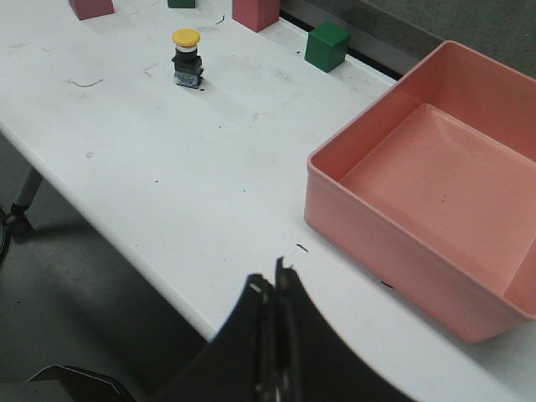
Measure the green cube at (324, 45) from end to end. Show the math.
Actual span ~ 6.8 cm
Opposite edges: (308, 37), (345, 56)
Span in pixels = sqrt((345 - 308)**2 + (56 - 37)**2) = 42 px
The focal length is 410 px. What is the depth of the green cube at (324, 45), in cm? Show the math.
Depth = focal length * actual span / span in pixels = 410 * 6.8 / 42 = 66.4 cm
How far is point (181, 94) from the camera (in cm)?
60.3
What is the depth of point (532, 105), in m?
0.526
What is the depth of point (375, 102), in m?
0.467
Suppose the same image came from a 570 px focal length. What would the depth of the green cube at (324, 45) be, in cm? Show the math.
Depth = focal length * actual span / span in pixels = 570 * 6.8 / 42 = 92.3 cm
